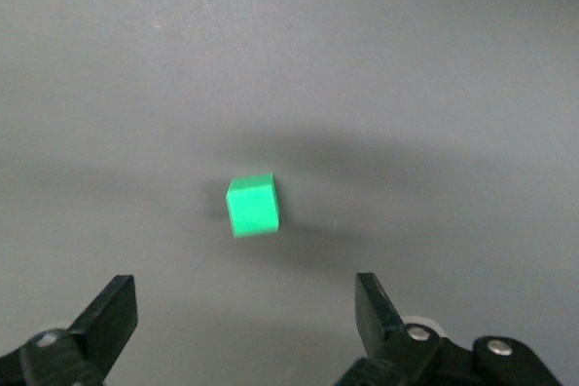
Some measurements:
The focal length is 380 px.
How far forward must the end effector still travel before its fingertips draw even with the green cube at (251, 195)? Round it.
About 0.12 m.

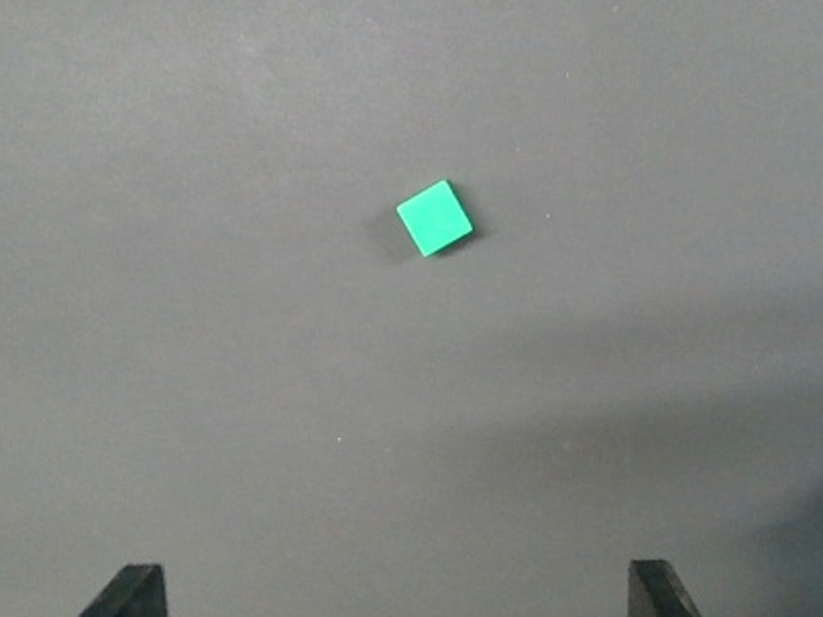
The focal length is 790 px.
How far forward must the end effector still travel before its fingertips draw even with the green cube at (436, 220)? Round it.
About 0.35 m.

